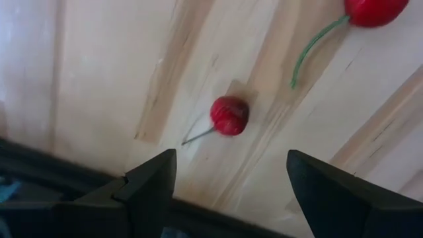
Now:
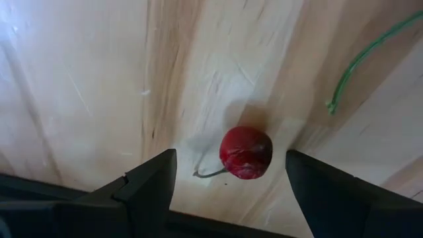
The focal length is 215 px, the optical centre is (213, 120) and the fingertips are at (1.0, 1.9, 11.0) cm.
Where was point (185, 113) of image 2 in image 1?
[186, 82]
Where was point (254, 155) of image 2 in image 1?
[236, 114]
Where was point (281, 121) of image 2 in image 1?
[257, 95]
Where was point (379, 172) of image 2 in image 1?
[328, 149]
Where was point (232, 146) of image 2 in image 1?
[220, 106]
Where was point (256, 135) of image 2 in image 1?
[238, 102]
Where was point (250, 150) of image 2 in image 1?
[233, 112]
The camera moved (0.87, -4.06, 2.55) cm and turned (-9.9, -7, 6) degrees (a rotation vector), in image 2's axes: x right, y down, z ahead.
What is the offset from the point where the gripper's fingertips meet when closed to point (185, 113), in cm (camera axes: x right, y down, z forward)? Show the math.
In image 1: (186, 82)
Lens distortion: small
Without the rotation = (186, 82) rotated by (9.9, 7, -6) degrees = (206, 44)
Parallax in y = 44 - 113 = -69 px
Pixels from centre = 44 - 120 = -76 px
Depth = (focal length * move down - pixels from centre * move ahead) / parallax = (215 * (-4.06) - (-76) * 2.55) / (-69) = (-872.9 - (-193.8)) / (-69) = -679.1 / (-69) = 9.8 cm
Right of the camera = (x - centre x) * depth / focal length = (185 - 213) * 9.8 / 215 = -1.3 cm
Down from the camera = (y - centre y) * depth / focal length = (113 - 120) * 9.8 / 215 = -0.3 cm
Offset = (right, down, depth) - fingertips = (-1.3, -0.3, 9.8) - (1.0, 1.9, 11.0) = (-2.3, -2.2, -1.2) cm
Between the fingers? no
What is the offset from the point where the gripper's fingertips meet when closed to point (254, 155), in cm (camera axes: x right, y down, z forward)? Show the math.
In image 1: (236, 114)
Lens distortion: small
Without the rotation = (236, 114) rotated by (9.9, 7, -6) degrees = (261, 72)
Parallax in y = 72 - 155 = -83 px
Pixels from centre = 72 - 120 = -48 px
Depth = (focal length * move down - pixels from centre * move ahead) / parallax = (215 * (-4.06) - (-48) * 2.55) / (-83) = (-872.9 - (-122.4)) / (-83) = -750.5 / (-83) = 9.0 cm
Right of the camera = (x - centre x) * depth / focal length = (254 - 213) * 9.0 / 215 = 1.7 cm
Down from the camera = (y - centre y) * depth / focal length = (155 - 120) * 9.0 / 215 = 1.5 cm
Offset = (right, down, depth) - fingertips = (1.7, 1.5, 9.0) - (1.0, 1.9, 11.0) = (0.7, -0.4, -2.0) cm
Between the fingers? maybe
